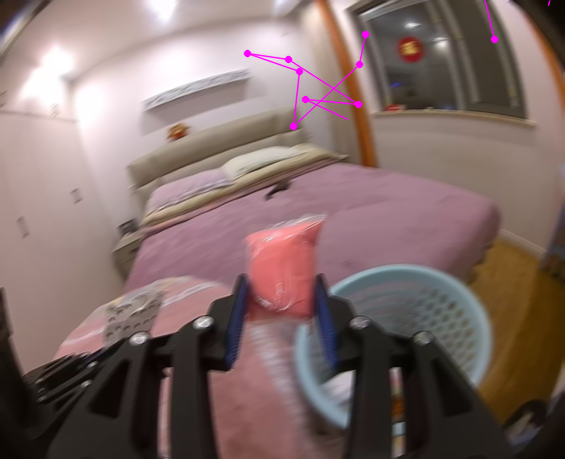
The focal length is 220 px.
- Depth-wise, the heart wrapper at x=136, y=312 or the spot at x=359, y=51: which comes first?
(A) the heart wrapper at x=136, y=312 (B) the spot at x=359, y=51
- A
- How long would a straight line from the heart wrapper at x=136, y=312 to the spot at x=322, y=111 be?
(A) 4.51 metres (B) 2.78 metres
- B
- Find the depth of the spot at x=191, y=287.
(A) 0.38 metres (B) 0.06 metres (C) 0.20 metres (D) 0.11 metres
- A
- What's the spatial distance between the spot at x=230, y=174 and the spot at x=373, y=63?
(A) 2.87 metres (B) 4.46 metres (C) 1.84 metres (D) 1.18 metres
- C
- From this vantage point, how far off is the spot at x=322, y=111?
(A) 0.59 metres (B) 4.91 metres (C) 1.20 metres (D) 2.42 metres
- D
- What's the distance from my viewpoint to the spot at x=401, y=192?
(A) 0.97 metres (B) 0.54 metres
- A
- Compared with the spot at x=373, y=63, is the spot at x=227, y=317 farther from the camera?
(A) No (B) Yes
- A
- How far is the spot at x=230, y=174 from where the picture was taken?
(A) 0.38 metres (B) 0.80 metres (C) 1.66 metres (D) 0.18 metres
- C
